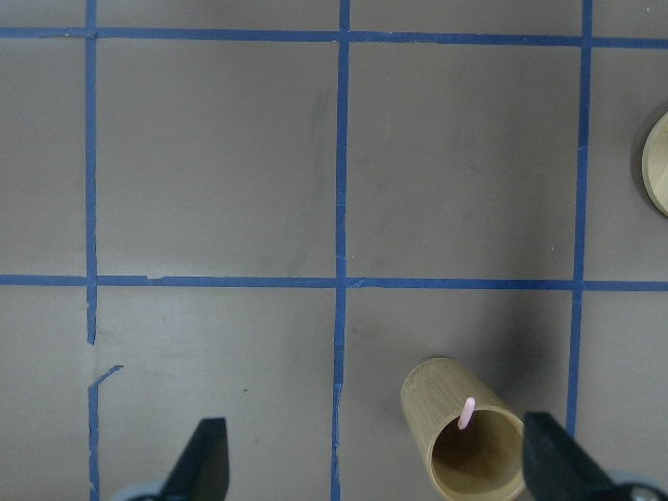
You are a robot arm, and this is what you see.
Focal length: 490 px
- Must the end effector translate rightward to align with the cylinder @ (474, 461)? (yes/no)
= Yes.
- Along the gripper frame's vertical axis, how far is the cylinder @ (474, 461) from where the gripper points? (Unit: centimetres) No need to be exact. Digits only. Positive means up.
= -16
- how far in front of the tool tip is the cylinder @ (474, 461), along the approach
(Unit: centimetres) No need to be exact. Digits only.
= 25
